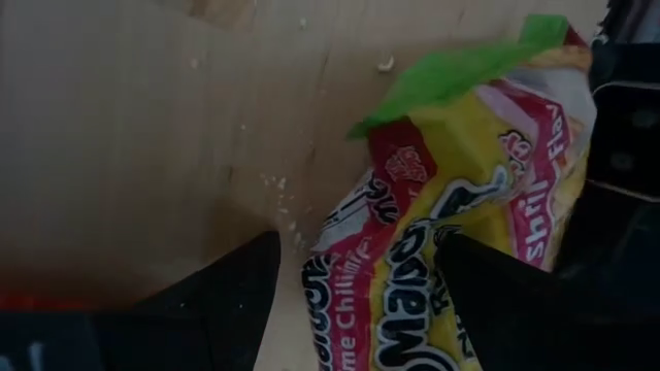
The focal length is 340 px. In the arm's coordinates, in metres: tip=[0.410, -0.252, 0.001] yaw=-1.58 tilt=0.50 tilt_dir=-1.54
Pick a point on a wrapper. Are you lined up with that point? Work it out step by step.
Wrapper: at (465, 206)
Spot straight below the gripper: (363, 246)
Offset right in the picture ≈ 0.013 m
Offset up in the picture ≈ 0.021 m
Picture right, in the arm's axes = (cos(yaw), sin(yaw)) = (cos(-1.58), sin(-1.58)) = (-0.009, -1.000)
Picture up, in the arm's axes = (-sin(yaw), cos(yaw)) = (1.000, -0.009)
Move = offset right × picture right + offset up × picture up = 0.013 × (-0.009, -1.000) + 0.021 × (1.000, -0.009) = (0.021, -0.013) m
Target = tip + move = (0.410, -0.252) + (0.021, -0.013) = (0.431, -0.265) m
Length of the move = √(0.021² + (-0.013)²) = 0.025 m
Lined up (within 0.02 m)? 0.025 ≥ 0.02, so no
